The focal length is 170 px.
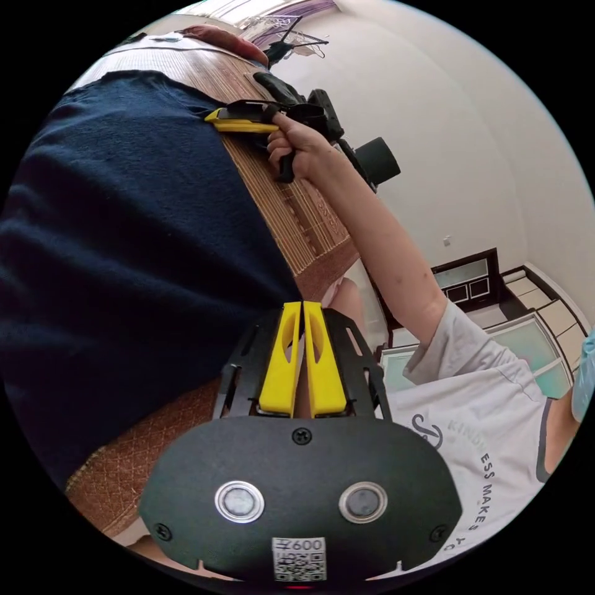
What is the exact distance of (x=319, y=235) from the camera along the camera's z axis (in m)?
0.384

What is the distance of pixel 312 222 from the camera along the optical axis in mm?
372

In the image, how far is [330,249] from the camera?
40.6cm
